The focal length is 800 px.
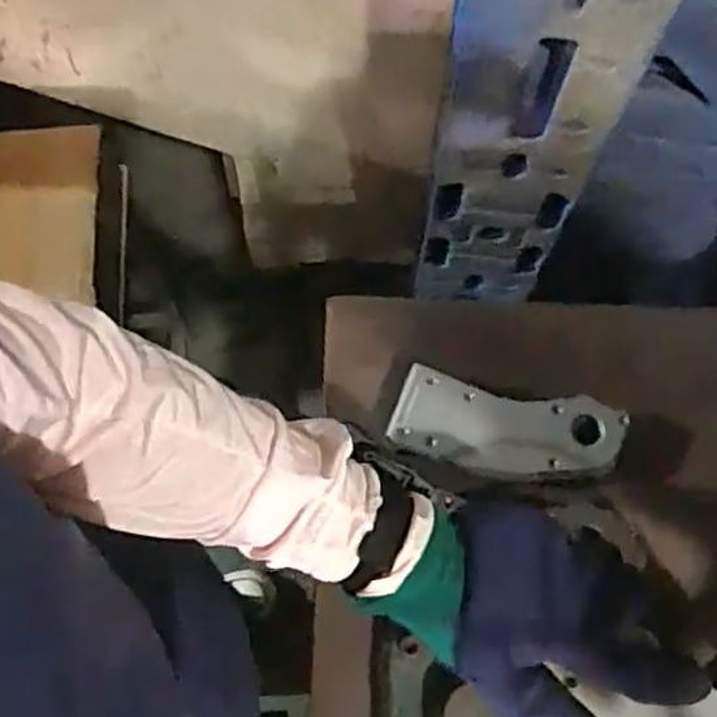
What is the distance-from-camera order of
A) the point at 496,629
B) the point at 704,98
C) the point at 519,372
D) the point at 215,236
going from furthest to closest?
the point at 215,236 → the point at 704,98 → the point at 519,372 → the point at 496,629

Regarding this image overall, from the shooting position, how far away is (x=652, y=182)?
952 millimetres

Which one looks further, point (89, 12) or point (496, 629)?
point (89, 12)

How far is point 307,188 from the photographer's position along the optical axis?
1117 millimetres

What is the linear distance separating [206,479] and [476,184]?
1.651ft

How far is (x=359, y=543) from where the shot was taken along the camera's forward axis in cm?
40.6

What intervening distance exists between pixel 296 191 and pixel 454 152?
434mm

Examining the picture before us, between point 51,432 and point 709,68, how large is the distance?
709mm

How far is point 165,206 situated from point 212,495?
1.161 m

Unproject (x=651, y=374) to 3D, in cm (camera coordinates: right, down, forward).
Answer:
(24.6, 1.3, 66.7)

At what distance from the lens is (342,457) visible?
16.12 inches

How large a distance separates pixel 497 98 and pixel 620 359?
0.788 feet

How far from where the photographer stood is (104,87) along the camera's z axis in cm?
93.5

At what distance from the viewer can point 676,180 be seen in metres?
0.940

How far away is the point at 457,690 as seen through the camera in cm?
51.0

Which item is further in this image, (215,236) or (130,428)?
(215,236)

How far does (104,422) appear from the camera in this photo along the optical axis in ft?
1.159

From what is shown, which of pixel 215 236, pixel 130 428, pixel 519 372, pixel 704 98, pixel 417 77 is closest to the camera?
pixel 130 428

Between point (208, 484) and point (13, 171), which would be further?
point (13, 171)

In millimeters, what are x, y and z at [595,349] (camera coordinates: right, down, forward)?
(201, -8, 674)

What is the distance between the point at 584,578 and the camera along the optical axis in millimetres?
431

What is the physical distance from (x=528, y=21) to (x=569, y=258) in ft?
2.040

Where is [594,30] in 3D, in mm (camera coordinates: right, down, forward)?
(169, -235, 574)
